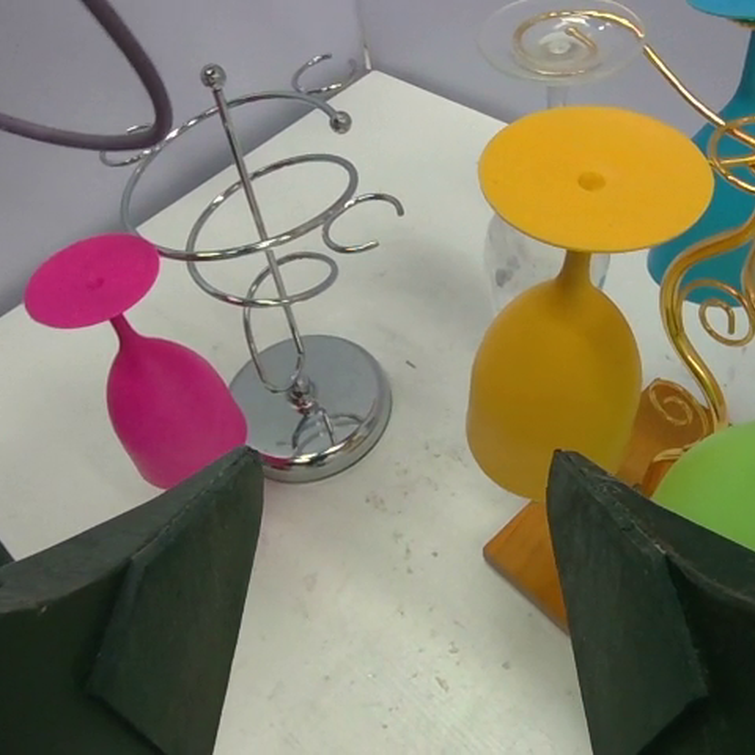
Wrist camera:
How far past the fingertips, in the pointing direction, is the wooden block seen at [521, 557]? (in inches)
about 5.2 in
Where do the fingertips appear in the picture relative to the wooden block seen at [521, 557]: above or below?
above
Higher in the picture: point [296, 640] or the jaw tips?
the jaw tips
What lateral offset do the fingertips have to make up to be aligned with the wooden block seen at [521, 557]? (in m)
0.078 m right
